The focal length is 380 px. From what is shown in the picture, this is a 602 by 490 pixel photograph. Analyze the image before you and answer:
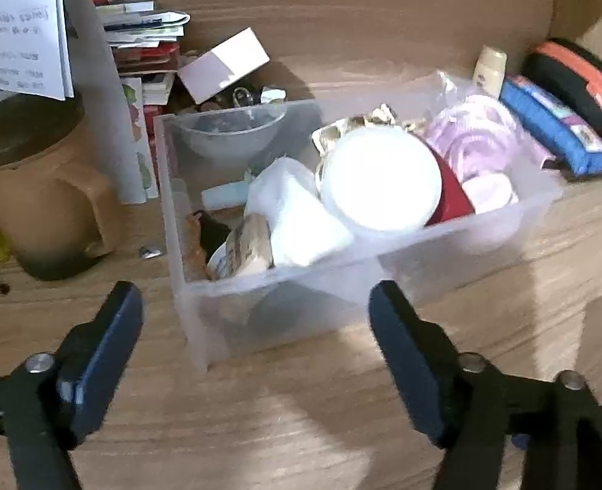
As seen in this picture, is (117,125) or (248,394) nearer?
(248,394)

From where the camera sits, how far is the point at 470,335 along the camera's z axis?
227 mm

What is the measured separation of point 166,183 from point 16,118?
0.348 feet

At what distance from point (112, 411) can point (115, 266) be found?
0.360 ft

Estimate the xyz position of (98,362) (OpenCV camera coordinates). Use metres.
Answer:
(-0.044, 0.028, 0.073)

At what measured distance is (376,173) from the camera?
0.186 meters

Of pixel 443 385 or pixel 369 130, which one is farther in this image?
pixel 369 130

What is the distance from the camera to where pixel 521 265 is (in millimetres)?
271

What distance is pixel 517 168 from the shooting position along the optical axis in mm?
252

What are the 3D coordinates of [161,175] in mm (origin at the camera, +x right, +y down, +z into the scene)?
(-77, -37, 197)

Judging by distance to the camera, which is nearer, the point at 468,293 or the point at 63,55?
the point at 63,55

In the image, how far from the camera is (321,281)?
0.174 m

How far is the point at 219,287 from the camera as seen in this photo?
0.151 metres

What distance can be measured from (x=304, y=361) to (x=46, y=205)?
0.175m

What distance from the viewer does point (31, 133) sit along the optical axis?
0.159 meters

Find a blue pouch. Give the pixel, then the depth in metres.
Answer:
(558, 130), 0.330 metres

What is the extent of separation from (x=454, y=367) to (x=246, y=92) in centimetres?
28.1

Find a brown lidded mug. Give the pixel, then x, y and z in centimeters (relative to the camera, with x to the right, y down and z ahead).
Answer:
(42, 185), at (-14.3, -2.9, 17.2)

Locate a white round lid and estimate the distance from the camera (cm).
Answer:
(383, 179), 18.6 cm

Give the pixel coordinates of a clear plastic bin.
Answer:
[208,327]

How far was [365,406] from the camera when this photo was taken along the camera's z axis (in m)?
0.193
